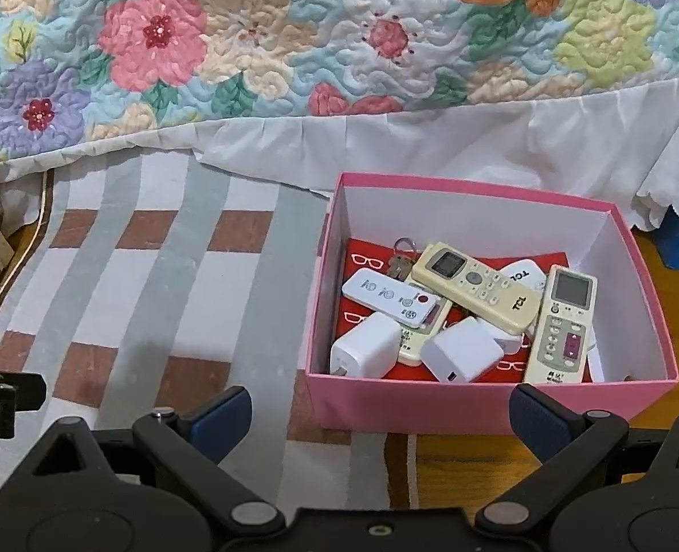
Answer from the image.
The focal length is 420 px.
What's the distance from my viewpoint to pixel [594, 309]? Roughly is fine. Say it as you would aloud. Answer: Thirty-nine centimetres.
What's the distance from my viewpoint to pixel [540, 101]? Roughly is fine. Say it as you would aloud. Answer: Thirty-nine centimetres.
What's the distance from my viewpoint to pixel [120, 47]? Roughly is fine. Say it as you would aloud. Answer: Forty-four centimetres.
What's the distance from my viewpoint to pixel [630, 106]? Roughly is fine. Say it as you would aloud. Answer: Thirty-six centimetres.
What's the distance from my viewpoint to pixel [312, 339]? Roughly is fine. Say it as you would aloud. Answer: Twenty-eight centimetres.
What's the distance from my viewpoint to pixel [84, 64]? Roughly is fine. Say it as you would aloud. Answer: Forty-three centimetres.
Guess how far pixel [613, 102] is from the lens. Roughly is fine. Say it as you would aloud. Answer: Thirty-six centimetres.
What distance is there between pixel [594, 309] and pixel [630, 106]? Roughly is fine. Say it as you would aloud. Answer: Twenty-three centimetres.
